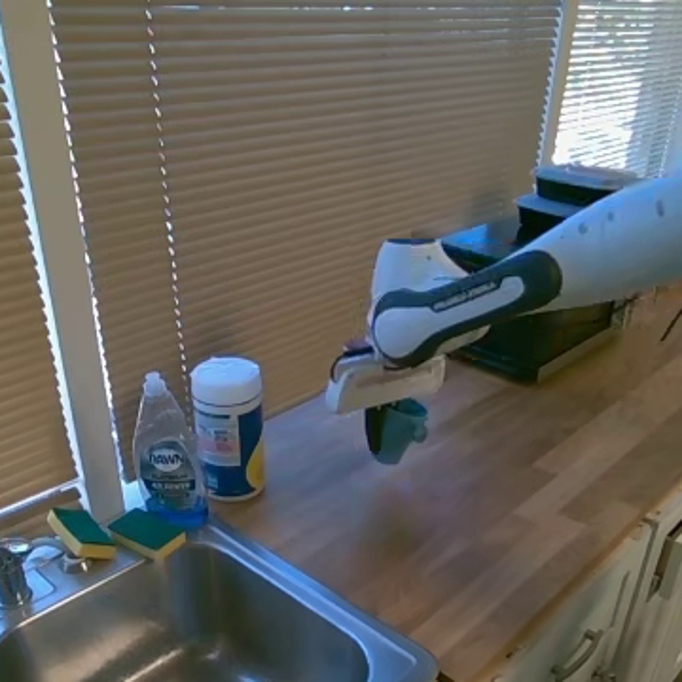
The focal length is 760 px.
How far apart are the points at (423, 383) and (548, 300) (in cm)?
36.2
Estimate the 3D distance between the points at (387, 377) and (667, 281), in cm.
43.4
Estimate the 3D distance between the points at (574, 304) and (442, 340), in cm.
15.4
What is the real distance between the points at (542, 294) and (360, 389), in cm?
34.8
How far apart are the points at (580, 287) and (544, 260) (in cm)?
4.8
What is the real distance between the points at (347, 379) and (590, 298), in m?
0.36
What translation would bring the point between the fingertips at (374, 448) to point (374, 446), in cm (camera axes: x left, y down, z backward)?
0.2, -0.3, 2.0
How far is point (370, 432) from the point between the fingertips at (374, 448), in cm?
3.6
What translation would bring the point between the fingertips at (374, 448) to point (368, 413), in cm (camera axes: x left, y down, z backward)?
1.4, -5.3, 4.4
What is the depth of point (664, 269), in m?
0.76
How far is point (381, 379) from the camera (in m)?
1.13
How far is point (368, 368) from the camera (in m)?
1.10
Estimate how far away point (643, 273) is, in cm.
77.3
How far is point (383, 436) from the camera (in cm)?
120.6
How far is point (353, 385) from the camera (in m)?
1.10
